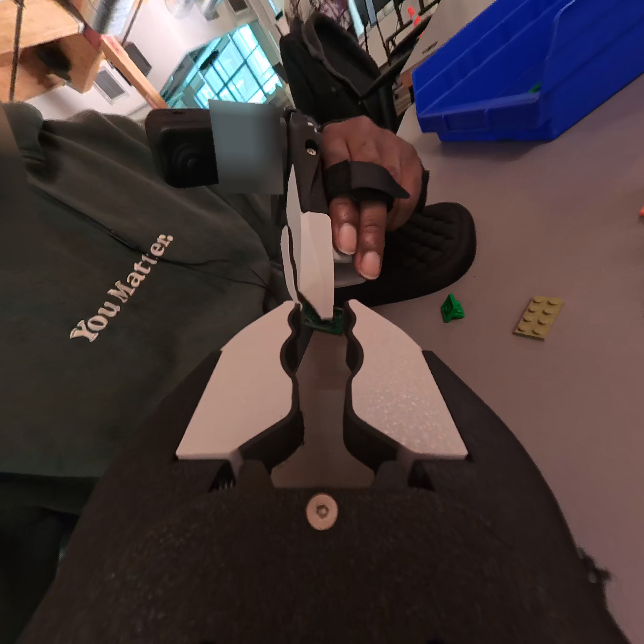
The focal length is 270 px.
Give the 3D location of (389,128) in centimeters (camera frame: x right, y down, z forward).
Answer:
(27.0, -77.8, 108.5)

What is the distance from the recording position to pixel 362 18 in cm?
367.4

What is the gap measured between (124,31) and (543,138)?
18.665 feet

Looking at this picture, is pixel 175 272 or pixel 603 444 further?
pixel 175 272

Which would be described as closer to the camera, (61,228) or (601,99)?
(61,228)

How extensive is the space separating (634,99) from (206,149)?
384 millimetres

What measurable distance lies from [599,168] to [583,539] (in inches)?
10.72

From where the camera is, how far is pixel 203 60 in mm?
4903

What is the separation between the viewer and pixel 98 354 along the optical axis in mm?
214

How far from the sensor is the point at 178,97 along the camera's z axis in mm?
4878

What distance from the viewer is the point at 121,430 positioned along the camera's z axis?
0.681 ft

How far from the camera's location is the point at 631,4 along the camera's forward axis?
0.724 ft

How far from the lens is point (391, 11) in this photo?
444.7cm

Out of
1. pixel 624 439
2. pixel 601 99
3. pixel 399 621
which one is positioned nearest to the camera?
pixel 399 621

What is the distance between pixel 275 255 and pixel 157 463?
388mm

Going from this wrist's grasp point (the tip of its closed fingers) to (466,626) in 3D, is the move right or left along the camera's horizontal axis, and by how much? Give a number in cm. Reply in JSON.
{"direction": "right", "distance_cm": 2.0}

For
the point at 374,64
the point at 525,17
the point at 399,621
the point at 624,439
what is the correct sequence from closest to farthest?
the point at 399,621 → the point at 624,439 → the point at 525,17 → the point at 374,64

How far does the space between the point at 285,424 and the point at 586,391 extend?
163 mm

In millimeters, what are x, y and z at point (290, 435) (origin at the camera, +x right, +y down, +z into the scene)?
(-8, 30, 73)

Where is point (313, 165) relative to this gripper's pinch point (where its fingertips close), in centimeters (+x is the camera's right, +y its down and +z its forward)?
(-0.5, -7.5, 0.0)

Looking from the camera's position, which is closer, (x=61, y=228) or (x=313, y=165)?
(x=313, y=165)

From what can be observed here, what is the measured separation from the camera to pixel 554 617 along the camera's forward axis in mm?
38

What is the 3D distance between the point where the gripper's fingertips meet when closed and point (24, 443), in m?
0.226

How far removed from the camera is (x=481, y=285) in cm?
21.6

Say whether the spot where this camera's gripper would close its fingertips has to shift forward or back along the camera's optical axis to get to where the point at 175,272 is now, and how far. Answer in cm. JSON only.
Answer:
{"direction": "forward", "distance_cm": 13.0}

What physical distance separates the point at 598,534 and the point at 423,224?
251 millimetres

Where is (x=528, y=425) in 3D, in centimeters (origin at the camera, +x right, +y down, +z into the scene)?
(11.0, 5.5, 14.4)
